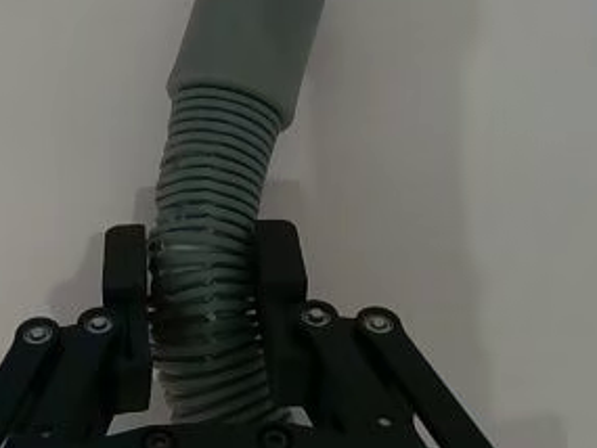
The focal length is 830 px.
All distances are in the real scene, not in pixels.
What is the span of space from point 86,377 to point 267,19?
8.0cm

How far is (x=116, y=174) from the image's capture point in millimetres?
167

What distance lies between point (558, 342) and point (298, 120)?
0.07 meters

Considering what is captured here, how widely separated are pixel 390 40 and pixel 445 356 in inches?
2.64

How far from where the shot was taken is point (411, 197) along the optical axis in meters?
0.18

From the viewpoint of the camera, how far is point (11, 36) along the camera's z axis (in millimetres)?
169

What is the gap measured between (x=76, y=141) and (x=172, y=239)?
2.9cm

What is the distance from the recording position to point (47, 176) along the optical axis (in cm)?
16.6

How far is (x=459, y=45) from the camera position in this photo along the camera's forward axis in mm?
182

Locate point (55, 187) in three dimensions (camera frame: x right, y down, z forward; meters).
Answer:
(-0.050, -0.008, 0.166)

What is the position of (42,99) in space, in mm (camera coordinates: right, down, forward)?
(-54, -26, 168)

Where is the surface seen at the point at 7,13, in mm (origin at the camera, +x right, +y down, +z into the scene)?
(-63, -46, 169)

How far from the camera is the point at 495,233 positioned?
0.587 ft

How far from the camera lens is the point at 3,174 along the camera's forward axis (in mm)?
166

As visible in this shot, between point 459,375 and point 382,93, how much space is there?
0.197ft

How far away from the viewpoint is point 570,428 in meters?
0.18

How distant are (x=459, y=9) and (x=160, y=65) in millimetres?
66

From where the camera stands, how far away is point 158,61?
0.17 metres
